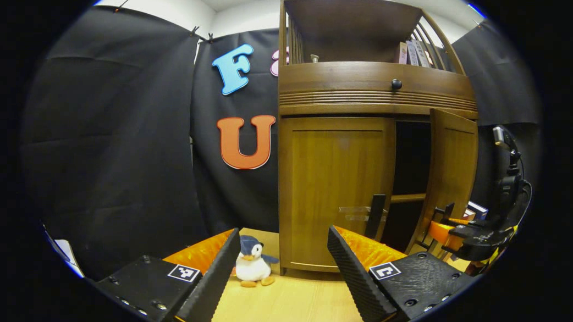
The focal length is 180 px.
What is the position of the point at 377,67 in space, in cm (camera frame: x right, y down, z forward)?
(20.8, -23.7, 30.7)

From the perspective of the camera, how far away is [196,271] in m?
0.07

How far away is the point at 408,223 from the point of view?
14.09 inches

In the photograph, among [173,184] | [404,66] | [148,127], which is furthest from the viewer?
[173,184]

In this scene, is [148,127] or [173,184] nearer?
[148,127]

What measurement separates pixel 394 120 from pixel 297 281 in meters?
0.61

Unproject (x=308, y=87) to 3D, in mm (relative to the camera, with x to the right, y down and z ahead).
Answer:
(48, -182, 352)

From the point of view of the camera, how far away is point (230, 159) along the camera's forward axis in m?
0.84

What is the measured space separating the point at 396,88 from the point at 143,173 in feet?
3.03

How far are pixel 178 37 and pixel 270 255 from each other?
4.288ft

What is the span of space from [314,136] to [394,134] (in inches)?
7.12

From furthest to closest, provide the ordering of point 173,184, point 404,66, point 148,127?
point 173,184
point 148,127
point 404,66

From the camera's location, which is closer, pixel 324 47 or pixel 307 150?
pixel 307 150

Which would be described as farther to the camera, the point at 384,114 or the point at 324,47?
the point at 324,47

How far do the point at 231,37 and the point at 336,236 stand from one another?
1.22 meters

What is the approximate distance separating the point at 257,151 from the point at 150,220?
64.1 cm

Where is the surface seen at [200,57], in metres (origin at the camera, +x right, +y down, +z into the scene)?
(-0.505, -0.670, 0.763)

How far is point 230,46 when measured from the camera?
801mm

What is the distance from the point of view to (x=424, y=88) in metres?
0.28

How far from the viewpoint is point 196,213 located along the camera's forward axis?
803 millimetres

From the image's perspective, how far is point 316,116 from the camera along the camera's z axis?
36.3cm

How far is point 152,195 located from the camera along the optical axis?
60.0 cm

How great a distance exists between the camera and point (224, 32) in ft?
2.92
